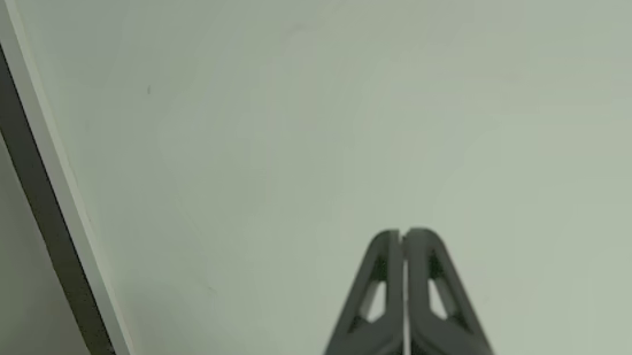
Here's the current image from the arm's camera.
the spot at pixel (x=8, y=102) depth estimate - 71.4 cm
measured depth of the spot at pixel (x=206, y=303) - 85.3 cm
the spot at pixel (x=436, y=130) depth estimate - 65.6 cm
